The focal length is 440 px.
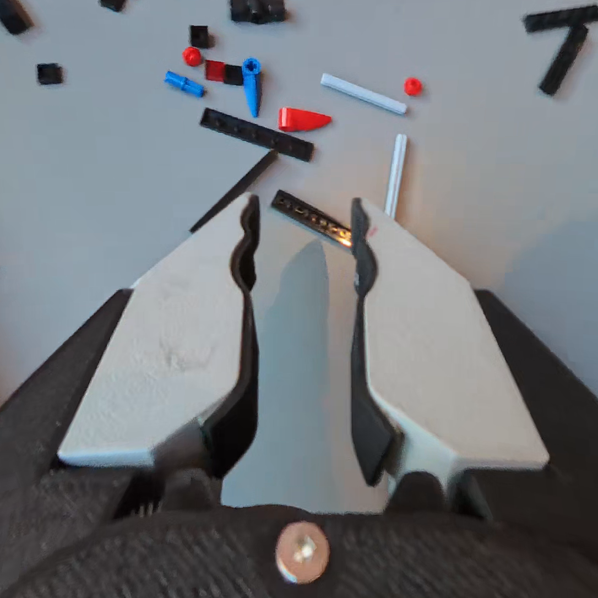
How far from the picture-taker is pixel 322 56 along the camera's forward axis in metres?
0.185

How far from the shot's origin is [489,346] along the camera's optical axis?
0.082m

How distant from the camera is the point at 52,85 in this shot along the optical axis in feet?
0.564

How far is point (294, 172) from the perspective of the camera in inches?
7.17

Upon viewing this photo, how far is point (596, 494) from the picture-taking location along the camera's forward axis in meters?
0.062

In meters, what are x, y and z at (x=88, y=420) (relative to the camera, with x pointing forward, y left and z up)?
(0.072, 0.032, -0.018)

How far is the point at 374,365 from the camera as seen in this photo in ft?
0.258

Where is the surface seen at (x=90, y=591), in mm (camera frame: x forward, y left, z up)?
(52, 22, -30)

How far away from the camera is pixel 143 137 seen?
0.176 metres

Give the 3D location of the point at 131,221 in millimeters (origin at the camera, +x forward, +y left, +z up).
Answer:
(175, 66, 33)

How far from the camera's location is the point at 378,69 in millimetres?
187

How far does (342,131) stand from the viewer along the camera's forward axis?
0.606 ft
